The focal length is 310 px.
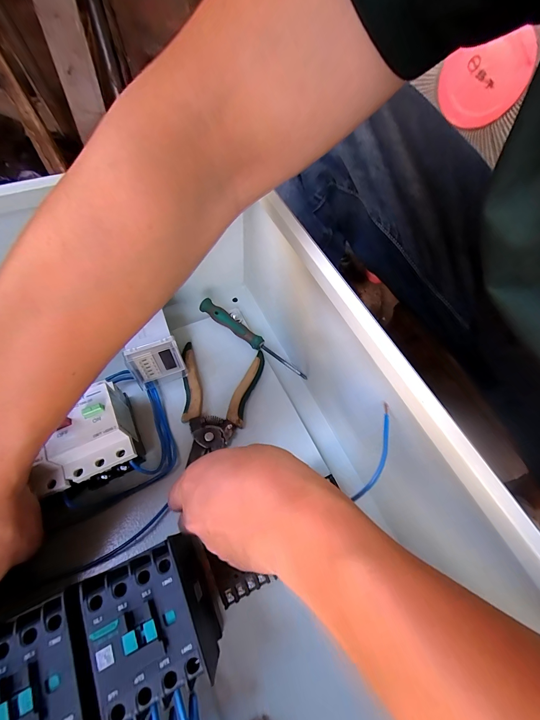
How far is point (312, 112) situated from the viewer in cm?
14.1

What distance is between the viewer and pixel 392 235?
0.318 meters

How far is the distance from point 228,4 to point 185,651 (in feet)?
1.049

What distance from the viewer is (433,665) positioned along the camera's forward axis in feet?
0.343

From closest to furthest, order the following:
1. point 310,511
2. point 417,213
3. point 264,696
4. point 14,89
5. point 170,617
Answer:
1. point 310,511
2. point 170,617
3. point 264,696
4. point 417,213
5. point 14,89

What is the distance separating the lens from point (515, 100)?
1.586ft

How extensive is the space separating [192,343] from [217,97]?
0.265 metres

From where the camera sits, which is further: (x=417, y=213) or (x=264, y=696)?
(x=417, y=213)

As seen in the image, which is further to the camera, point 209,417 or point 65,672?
point 209,417

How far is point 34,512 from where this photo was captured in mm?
220

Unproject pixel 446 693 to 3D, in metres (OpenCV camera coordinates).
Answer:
(0.057, 0.108, 0.100)

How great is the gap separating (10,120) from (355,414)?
1174 millimetres

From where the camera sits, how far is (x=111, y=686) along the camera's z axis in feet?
0.547

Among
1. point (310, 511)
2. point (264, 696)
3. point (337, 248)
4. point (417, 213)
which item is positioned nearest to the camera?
point (310, 511)

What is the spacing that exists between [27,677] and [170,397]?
217 mm

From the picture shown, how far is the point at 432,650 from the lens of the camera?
0.348 feet

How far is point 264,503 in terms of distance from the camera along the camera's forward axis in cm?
17.5

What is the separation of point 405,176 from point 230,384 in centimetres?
27.3

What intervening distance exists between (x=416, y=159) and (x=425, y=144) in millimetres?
18

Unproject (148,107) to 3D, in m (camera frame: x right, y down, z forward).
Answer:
(-0.052, -0.108, 0.132)

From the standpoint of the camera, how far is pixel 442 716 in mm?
99

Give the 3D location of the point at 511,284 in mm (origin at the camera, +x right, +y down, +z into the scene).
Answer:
(159, -50, 202)

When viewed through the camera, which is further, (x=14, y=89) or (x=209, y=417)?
(x=14, y=89)
